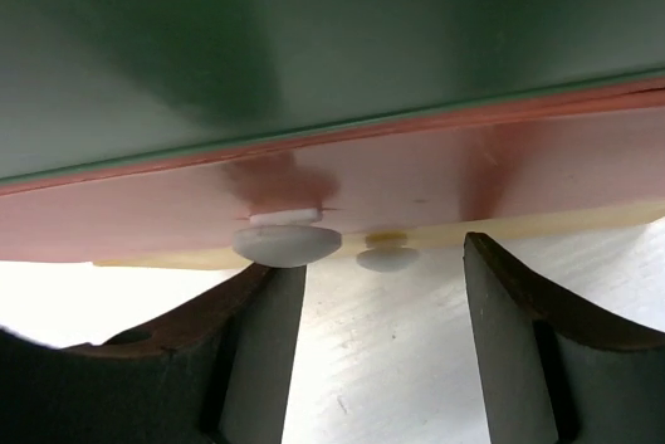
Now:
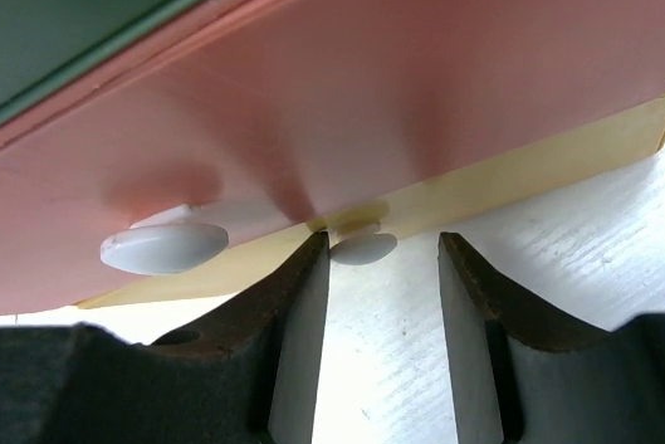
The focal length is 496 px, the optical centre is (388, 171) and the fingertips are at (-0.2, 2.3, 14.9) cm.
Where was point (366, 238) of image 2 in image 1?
[392, 249]
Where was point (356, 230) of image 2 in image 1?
[384, 242]
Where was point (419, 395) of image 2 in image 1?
[399, 396]
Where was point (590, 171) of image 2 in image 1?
[593, 224]
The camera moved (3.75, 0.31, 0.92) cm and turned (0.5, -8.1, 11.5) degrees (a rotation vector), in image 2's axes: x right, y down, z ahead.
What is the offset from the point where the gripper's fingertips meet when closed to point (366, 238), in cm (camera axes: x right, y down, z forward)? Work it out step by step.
Same point in image 1: (392, 249)
Lens distortion: small
With the camera's turn undone = (392, 249) rotated by (-0.5, 8.1, -11.5) degrees = (479, 245)
Disparity in x = 479 − 366 = 113 px
Pixels from centre = 479 − 388 = 91 px
Depth = (focal length × move right − pixels from centre × move ahead) ÷ disparity = (496 × 3.75 − 91 × 0.92) ÷ 113 = (1860 − 83.72) ÷ 113 = 1776.28 ÷ 113 = 15.7 cm
Right of the camera = (x − centre x) × depth ÷ focal length = (366 − 388) × 15.7 ÷ 496 = -0.7 cm
Down from the camera = (y − centre y) × depth ÷ focal length = (238 − 171) × 15.7 ÷ 496 = 2.1 cm
From the fingertips = (right, down, depth) − fingertips = (-0.7, 2.1, 15.7) − (-0.2, 2.3, 14.9) = (-0.5, -0.2, 0.8) cm
Would the fingertips close on that exact spot? maybe
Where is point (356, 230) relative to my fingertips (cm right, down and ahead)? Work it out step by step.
Same point in image 1: (384, 242)
Lens distortion: small
With the camera's turn undone = (384, 242) rotated by (-0.5, 8.1, -11.5) degrees = (469, 239)
Disparity in x = 469 − 356 = 113 px
Pixels from centre = 469 − 388 = 81 px
Depth = (focal length × move right − pixels from centre × move ahead) ÷ disparity = (496 × 3.75 − 81 × 0.92) ÷ 113 = (1860 − 74.52) ÷ 113 = 1785.48 ÷ 113 = 15.8 cm
Right of the camera = (x − centre x) × depth ÷ focal length = (356 − 388) × 15.8 ÷ 496 = -1.0 cm
Down from the camera = (y − centre y) × depth ÷ focal length = (230 − 171) × 15.8 ÷ 496 = 1.9 cm
From the fingertips = (right, down, depth) − fingertips = (-1.0, 1.9, 15.8) − (-0.2, 2.3, 14.9) = (-0.8, -0.4, 0.9) cm
Would the fingertips close on that exact spot? maybe
